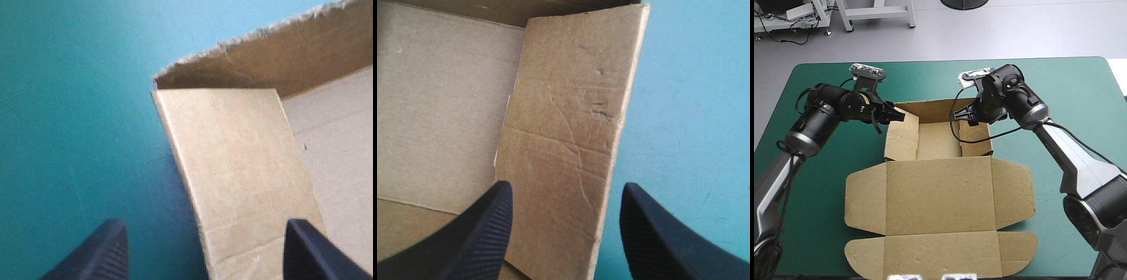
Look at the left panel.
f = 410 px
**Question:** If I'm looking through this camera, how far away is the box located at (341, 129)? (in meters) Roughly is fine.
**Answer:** 0.31 m

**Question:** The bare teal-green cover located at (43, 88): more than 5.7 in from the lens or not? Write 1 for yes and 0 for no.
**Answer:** 1

